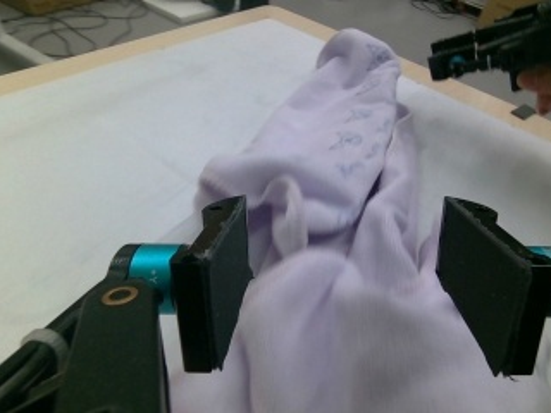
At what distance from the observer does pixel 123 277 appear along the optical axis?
0.261 ft

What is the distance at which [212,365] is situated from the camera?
0.251 feet

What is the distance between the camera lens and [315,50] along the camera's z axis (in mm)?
504

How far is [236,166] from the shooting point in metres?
0.243

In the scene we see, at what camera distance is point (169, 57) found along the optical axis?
444mm

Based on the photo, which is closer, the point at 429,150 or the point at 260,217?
the point at 260,217

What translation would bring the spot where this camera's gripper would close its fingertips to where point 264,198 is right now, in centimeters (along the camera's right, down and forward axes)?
(-2.6, -1.2, 12.5)

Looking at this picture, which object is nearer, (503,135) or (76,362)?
(76,362)

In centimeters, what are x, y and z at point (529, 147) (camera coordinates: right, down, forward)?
(28.2, -6.6, 38.9)

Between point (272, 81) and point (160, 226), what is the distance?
23.8 centimetres

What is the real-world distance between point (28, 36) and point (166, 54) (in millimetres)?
1807

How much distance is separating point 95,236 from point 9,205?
2.62 inches

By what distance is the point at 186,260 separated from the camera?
0.245 feet

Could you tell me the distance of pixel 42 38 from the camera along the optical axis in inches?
71.85

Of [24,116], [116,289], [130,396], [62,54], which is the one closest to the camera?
[130,396]

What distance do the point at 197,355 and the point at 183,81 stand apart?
37.9 cm

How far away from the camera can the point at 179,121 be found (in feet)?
1.171

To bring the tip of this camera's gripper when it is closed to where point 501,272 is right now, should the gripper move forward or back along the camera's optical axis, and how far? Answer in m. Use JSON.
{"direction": "back", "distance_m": 0.040}

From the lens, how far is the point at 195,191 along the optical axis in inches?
11.54

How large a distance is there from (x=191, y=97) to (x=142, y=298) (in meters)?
0.350

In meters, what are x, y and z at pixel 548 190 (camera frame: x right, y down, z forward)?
(0.264, -0.016, 0.338)

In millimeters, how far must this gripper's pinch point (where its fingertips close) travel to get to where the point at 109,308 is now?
68

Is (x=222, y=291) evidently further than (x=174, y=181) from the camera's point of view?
No

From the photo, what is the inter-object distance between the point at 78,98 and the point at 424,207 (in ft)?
1.085

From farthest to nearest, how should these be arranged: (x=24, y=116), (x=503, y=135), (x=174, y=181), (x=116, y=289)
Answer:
(x=503, y=135) > (x=24, y=116) > (x=174, y=181) > (x=116, y=289)

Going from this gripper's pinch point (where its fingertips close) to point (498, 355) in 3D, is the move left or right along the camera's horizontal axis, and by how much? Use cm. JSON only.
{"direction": "right", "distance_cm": 2.5}

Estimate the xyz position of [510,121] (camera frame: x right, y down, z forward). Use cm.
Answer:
(30.2, -11.0, 45.4)
